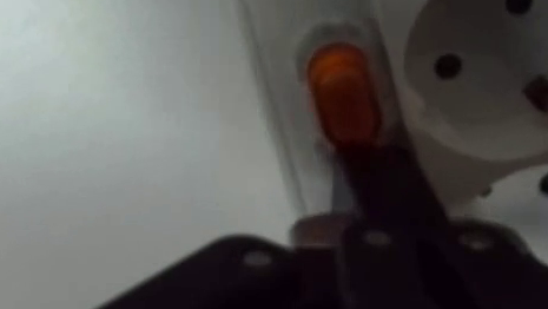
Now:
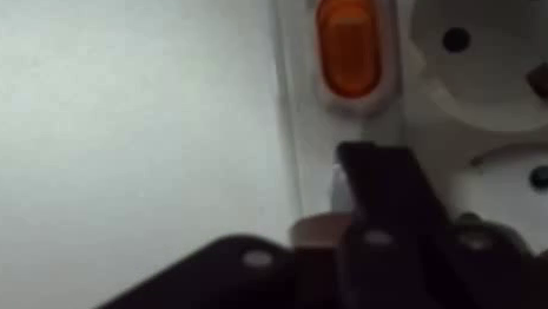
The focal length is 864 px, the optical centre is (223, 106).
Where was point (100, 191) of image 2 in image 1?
[138, 33]
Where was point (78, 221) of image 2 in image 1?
[112, 69]
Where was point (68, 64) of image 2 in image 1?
out of view
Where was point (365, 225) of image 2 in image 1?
on the gripper
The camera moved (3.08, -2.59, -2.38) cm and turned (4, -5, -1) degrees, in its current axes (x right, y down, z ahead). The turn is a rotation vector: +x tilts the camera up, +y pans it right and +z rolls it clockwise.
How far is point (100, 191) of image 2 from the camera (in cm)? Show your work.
In image 1: (138, 33)
Lens distortion: small
Corrected for the turn = (138, 33) rotated by (-4, 5, 1) degrees = (215, 93)
Parallax in x = 215 - 100 = 115 px
Pixels from centre = 215 - 223 = -8 px
Depth = (focal length * move right - pixels from centre * move ahead) / parallax = (864 * 3.08 - (-8) * (-2.38)) / 115 = (2661.12 - 19.04) / 115 = 2642.08 / 115 = 23.0 cm
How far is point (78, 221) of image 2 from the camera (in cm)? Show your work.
In image 1: (112, 69)
Lens distortion: small
Corrected for the turn = (112, 69) rotated by (-4, 5, 1) degrees = (188, 128)
Parallax in x = 188 - 78 = 110 px
Pixels from centre = 188 - 223 = -35 px
Depth = (focal length * move right - pixels from centre * move ahead) / parallax = (864 * 3.08 - (-35) * (-2.38)) / 110 = (2661.12 - 83.3) / 110 = 2577.82 / 110 = 23.4 cm
